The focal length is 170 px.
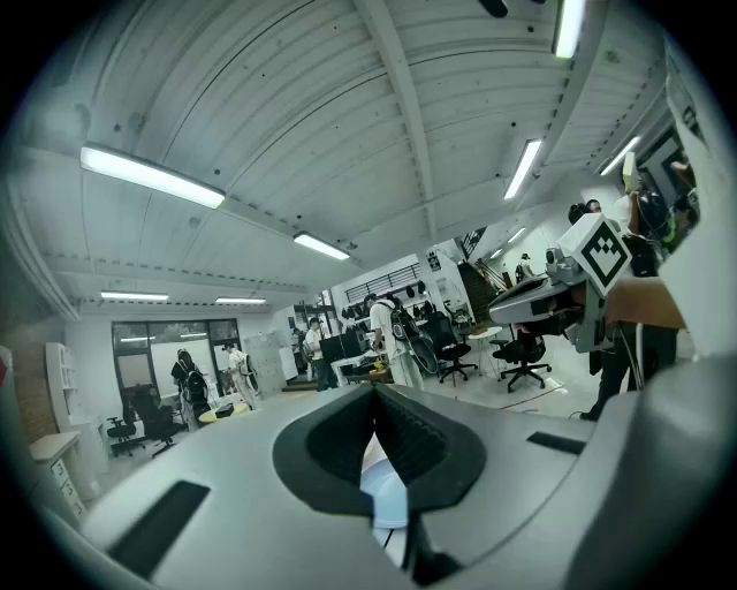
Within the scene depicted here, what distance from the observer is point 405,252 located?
4100 millimetres

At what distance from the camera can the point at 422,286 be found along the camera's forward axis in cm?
348.5

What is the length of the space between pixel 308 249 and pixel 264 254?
777 millimetres

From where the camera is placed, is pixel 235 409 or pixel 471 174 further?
pixel 471 174

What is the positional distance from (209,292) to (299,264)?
2275 millimetres

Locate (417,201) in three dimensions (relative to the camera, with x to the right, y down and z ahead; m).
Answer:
(0.730, -1.539, 2.533)

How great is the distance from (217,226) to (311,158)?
1.48 metres

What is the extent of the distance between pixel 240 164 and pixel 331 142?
86.3 cm

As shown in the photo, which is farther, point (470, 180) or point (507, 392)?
point (470, 180)

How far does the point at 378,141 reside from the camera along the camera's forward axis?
1.38 meters

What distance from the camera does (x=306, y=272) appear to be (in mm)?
4031

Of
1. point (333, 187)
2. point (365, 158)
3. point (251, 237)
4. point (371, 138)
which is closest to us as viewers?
point (371, 138)

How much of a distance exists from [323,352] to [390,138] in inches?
130.84

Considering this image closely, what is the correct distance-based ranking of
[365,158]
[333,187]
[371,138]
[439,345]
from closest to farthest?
[371,138]
[365,158]
[333,187]
[439,345]

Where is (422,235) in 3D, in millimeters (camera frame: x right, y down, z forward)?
(1171, -1436, 3847)

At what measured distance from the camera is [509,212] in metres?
3.02

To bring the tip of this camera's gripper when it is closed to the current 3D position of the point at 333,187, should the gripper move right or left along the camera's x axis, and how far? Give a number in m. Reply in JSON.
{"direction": "left", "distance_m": 0.463}

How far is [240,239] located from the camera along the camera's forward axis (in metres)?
2.10

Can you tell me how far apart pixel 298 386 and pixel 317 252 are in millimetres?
3799

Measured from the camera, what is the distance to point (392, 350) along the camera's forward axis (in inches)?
79.54

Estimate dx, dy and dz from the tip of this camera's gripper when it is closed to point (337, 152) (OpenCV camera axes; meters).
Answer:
(-0.337, -1.469, 1.292)

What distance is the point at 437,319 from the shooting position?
3121 millimetres

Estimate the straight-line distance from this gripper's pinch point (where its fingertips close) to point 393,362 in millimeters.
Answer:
2064

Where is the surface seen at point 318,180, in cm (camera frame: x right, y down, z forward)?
(-59.1, -129.9, 167.8)

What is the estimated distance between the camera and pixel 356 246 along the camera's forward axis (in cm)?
273.3

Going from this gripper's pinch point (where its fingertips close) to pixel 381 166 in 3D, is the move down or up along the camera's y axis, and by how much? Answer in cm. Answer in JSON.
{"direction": "up", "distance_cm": 154.8}

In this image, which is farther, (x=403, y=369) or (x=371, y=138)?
(x=403, y=369)
